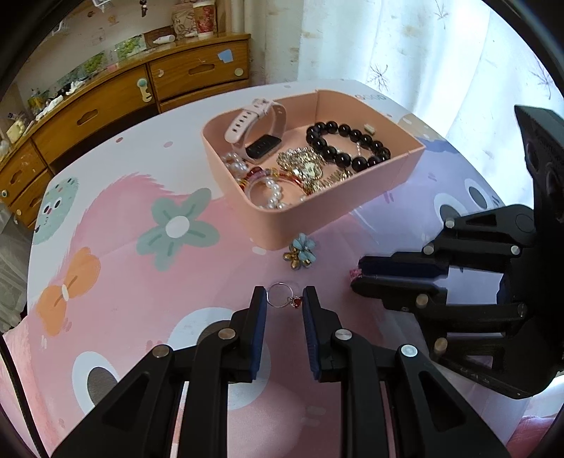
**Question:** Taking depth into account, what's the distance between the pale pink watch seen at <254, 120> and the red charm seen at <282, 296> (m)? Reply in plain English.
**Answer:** The pale pink watch seen at <254, 120> and the red charm seen at <282, 296> are 0.139 metres apart.

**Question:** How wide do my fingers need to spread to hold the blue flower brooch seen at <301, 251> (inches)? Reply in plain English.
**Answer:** A gripper closing on the blue flower brooch seen at <301, 251> needs an opening of about 0.9 inches.

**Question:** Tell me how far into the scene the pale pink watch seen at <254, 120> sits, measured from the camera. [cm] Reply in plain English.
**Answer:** The distance from the camera to the pale pink watch seen at <254, 120> is 16.0 centimetres.

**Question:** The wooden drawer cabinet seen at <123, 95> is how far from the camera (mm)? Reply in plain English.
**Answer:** Seen from the camera, the wooden drawer cabinet seen at <123, 95> lies at a depth of 439 millimetres.

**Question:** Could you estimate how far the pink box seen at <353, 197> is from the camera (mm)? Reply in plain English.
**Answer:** From where the picture was taken, the pink box seen at <353, 197> is about 158 millimetres away.

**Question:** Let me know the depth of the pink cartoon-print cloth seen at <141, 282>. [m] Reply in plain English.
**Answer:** The pink cartoon-print cloth seen at <141, 282> lies at roughly 0.139 metres from the camera.

